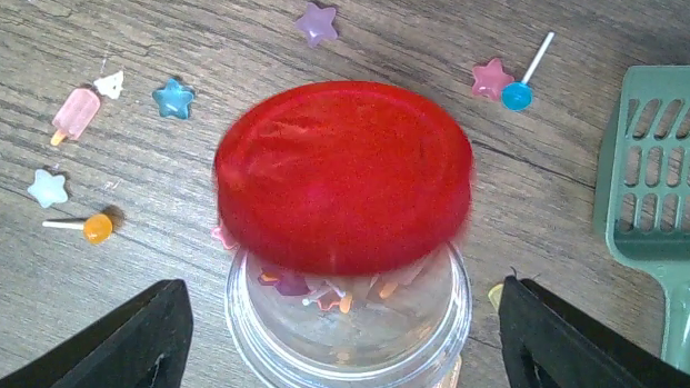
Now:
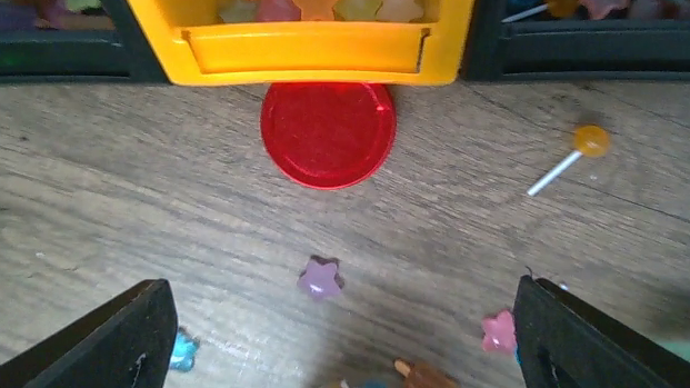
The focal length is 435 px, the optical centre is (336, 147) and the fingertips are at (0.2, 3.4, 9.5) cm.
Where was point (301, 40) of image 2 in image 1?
out of view
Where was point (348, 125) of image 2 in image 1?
out of view
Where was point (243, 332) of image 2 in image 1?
[240, 80]
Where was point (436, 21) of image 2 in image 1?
out of view
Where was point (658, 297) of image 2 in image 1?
[636, 47]
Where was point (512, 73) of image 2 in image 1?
out of view
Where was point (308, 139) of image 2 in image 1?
out of view
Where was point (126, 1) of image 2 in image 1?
out of view
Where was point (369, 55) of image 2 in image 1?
out of view
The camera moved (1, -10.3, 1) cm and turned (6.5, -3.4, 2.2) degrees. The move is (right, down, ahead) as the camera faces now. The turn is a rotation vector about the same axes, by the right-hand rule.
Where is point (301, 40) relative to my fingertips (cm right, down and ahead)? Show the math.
Same point in image 1: out of view, so can't triangulate
Depth by eye ≈ 16.7 cm
Right of the camera = (x - centre x) · depth / focal length = (301 - 336) · 16.7 / 435 = -1.3 cm
Down from the camera = (y - centre y) · depth / focal length = (40 - 147) · 16.7 / 435 = -4.1 cm
Offset = (right, down, depth) - fingertips = (-1.3, -4.1, 16.7) - (0.2, 3.4, 9.5) = (-1.5, -7.5, 7.2) cm
Between the fingers? no
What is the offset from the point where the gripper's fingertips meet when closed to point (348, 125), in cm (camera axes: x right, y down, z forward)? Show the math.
Same point in image 1: out of view, so can't triangulate
Depth by eye ≈ 20.0 cm
Right of the camera = (x - centre x) · depth / focal length = (348 - 336) · 20.0 / 435 = 0.6 cm
Down from the camera = (y - centre y) · depth / focal length = (125 - 147) · 20.0 / 435 = -1.0 cm
Offset = (right, down, depth) - fingertips = (0.6, -1.0, 20.0) - (0.2, 3.4, 9.5) = (0.4, -4.4, 10.5) cm
Between the fingers? no
